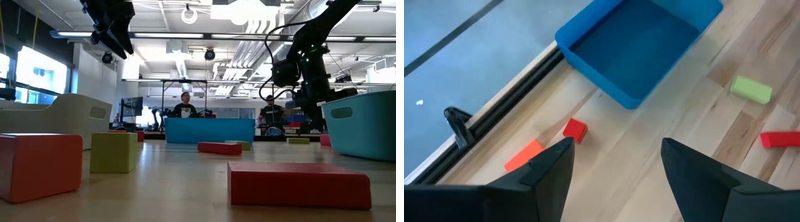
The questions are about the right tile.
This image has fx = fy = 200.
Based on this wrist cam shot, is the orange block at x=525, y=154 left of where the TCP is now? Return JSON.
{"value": true}
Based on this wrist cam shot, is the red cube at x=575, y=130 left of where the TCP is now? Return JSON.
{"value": true}
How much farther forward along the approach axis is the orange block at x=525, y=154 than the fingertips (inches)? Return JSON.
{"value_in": 6.5}
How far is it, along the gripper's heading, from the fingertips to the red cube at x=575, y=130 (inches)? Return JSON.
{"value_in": 7.5}
